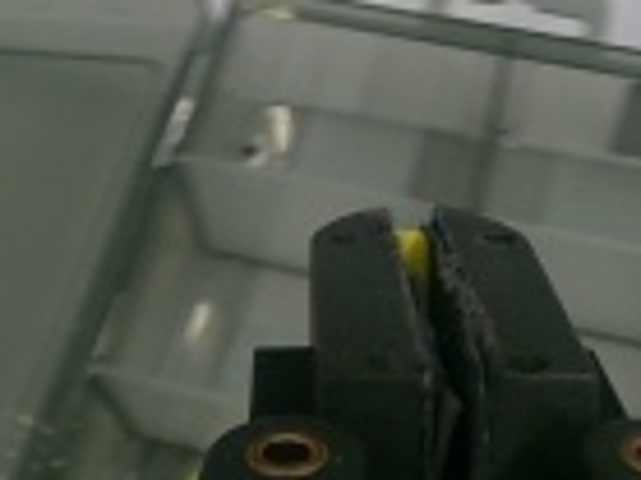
d(the surface at (x=532, y=426), the surface at (x=611, y=90))	16.4cm
camera depth of the surface at (x=269, y=477)	6.9cm
pixel of the box	(x=634, y=94)
